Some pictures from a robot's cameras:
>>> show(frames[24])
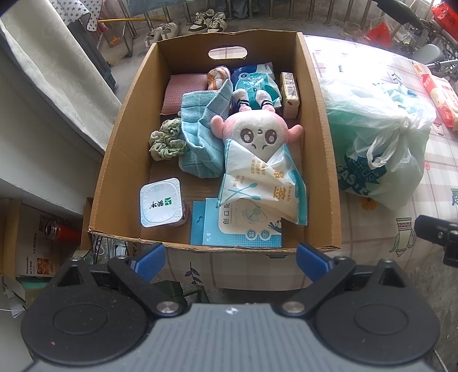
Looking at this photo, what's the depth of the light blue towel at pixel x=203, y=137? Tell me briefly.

Maybe 11.3 inches.

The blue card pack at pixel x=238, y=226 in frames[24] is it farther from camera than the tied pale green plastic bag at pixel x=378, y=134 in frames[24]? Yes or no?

yes

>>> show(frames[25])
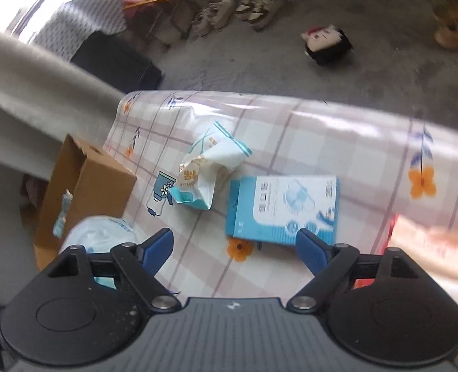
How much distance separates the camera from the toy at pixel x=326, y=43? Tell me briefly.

Around 25.8 inches.

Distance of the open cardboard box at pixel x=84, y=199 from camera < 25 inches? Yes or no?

yes

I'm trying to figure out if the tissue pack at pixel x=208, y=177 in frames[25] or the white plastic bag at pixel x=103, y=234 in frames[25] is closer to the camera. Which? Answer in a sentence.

I'd say the tissue pack.

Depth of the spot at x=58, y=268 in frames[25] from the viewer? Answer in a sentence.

I'd say 2.7 inches.

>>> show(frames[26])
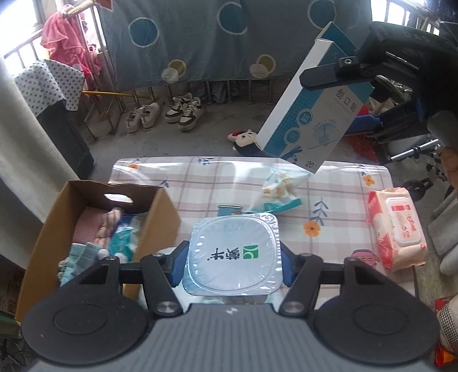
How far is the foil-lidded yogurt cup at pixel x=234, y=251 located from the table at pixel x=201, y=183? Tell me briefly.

About 15.3 inches apart.

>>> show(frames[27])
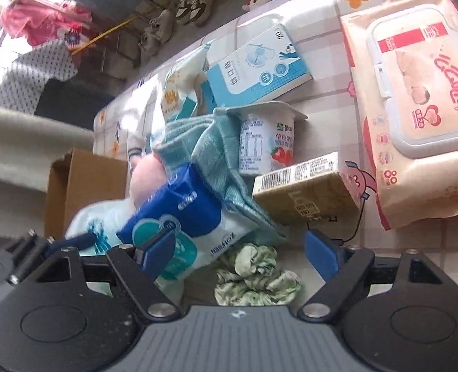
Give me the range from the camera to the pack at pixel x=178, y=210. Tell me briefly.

About 8.8 inches.

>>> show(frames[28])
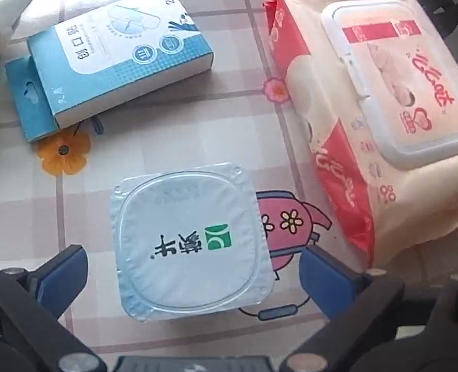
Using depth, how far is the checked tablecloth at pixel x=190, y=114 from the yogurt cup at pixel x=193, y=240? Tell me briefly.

approx 4.4 inches

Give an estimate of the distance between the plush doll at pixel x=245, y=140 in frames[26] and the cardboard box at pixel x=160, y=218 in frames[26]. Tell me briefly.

Looks like 31.4 inches.

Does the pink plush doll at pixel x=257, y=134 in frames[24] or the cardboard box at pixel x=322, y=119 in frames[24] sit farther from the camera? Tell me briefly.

Looks like the pink plush doll.

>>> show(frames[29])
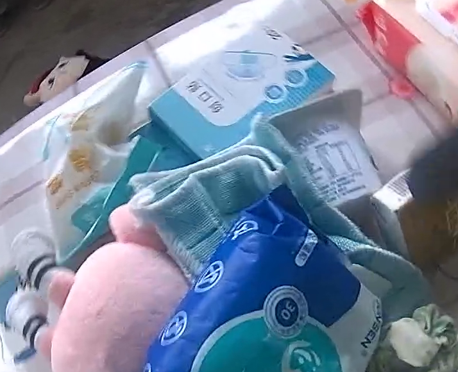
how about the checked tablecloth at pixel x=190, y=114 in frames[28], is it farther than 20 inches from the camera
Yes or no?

no

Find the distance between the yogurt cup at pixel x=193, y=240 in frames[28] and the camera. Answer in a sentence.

It's roughly 6.2 inches from the lens.

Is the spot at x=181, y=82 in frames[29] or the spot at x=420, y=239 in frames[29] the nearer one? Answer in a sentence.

That's the spot at x=420, y=239 in frames[29].

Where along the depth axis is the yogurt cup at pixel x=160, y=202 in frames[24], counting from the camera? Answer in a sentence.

Its depth is about 11.0 inches.

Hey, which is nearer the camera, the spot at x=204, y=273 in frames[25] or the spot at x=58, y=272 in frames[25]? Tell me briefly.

Looks like the spot at x=58, y=272 in frames[25].

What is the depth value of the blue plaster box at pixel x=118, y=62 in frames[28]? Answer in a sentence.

Its depth is about 8.9 inches.

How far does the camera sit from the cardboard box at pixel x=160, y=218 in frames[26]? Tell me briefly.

14.2 inches.

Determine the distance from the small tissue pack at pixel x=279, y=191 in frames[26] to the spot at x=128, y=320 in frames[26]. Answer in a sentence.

They're about 15.2 inches apart.

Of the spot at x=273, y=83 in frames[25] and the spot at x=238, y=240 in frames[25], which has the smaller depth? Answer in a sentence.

Pretty sure it's the spot at x=238, y=240 in frames[25].

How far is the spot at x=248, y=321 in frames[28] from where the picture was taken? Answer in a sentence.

The depth is 8.2 inches.

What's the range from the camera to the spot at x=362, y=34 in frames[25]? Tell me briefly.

Roughly 26.6 inches.

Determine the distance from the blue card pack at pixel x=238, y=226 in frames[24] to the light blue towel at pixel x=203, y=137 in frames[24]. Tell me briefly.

approx 5.2 inches

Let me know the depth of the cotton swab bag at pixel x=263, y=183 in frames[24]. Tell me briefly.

10.5 inches, roughly.

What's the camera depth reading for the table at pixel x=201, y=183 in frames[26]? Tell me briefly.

Maybe 19.7 inches.

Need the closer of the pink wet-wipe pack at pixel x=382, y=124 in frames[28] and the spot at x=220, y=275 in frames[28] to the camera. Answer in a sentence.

The closer one is the spot at x=220, y=275 in frames[28].

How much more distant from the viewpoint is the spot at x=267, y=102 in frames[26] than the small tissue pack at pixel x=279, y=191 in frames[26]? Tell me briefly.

Just about 39.2 inches.

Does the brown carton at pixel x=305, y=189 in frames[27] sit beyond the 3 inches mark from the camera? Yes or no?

yes

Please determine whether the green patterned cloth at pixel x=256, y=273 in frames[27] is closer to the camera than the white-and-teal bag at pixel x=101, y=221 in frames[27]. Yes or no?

yes

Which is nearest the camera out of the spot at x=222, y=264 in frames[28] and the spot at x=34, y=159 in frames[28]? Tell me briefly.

Going with the spot at x=222, y=264 in frames[28].

